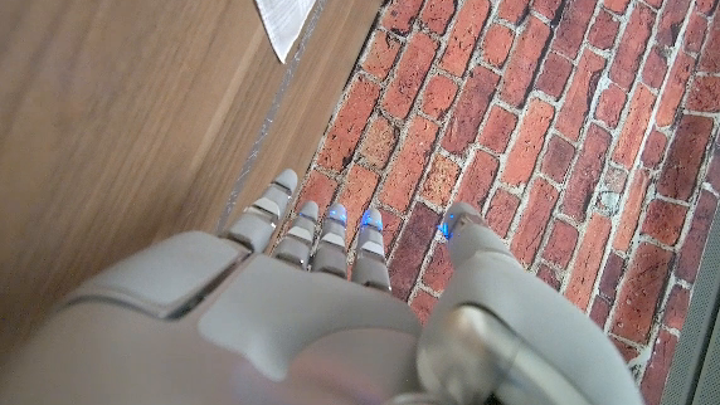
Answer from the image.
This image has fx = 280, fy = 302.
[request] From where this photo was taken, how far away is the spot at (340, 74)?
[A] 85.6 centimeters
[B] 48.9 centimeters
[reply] [B]
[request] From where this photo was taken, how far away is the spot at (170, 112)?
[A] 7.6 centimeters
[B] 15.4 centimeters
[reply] [B]
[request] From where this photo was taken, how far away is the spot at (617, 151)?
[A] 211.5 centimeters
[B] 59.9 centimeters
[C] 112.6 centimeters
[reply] [B]
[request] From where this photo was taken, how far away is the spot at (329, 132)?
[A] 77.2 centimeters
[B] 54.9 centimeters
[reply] [B]
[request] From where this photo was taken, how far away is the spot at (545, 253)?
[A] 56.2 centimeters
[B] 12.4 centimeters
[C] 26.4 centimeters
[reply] [A]
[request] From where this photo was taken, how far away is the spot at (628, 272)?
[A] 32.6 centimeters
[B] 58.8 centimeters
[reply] [B]
